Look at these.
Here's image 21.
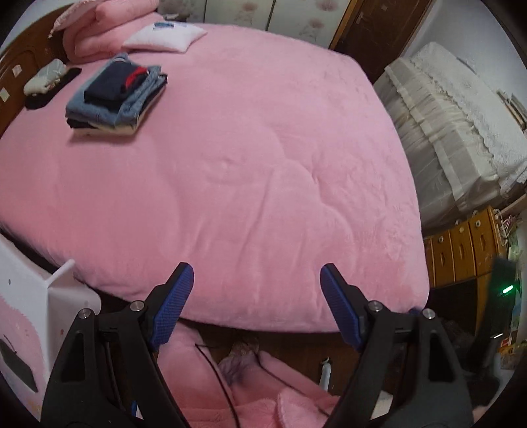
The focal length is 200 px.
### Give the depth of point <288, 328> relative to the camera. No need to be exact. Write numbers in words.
four hundred thirteen millimetres

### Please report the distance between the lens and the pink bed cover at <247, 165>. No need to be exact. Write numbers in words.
five hundred sixty-nine millimetres

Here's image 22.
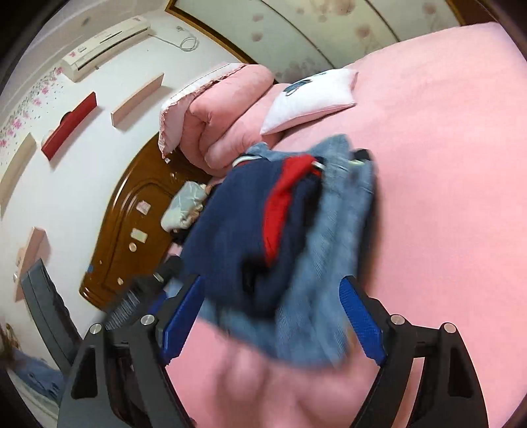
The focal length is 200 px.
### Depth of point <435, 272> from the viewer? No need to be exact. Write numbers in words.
one hundred eighty-four millimetres

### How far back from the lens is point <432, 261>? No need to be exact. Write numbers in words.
one hundred ninety-five millimetres

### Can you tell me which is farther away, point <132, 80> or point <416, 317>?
point <132, 80>

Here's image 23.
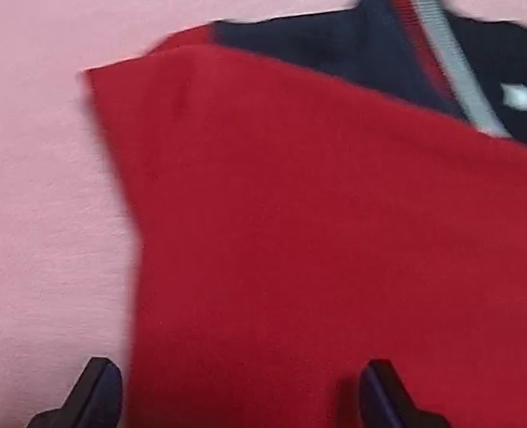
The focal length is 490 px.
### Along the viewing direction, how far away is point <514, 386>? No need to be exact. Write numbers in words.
one hundred twenty-four millimetres

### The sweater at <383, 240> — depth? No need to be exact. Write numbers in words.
one hundred thirty-four millimetres

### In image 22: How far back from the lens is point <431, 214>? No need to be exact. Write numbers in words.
two hundred twenty-six millimetres

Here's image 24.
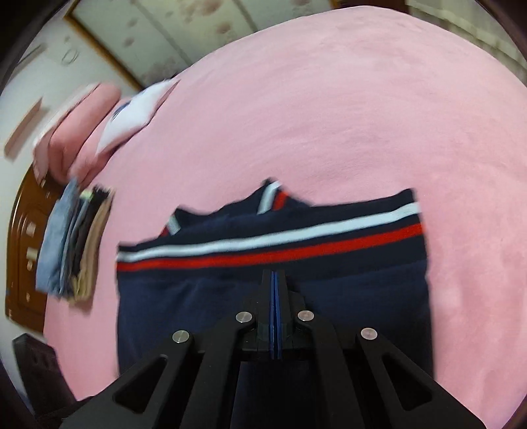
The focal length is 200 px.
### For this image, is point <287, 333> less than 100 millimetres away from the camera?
yes

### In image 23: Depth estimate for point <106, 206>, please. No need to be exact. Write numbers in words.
one hundred forty millimetres

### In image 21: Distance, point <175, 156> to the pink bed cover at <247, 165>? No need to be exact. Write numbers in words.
two hundred thirteen millimetres

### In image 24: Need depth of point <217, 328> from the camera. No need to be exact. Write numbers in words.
seventy-three millimetres

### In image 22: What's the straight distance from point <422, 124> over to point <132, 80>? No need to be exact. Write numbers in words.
one thousand nine hundred seventeen millimetres

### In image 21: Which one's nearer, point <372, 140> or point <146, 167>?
point <146, 167>

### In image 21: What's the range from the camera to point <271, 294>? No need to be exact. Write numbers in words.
four hundred thirty-five millimetres

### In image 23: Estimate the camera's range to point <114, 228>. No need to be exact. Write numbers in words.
one hundred thirty-eight millimetres

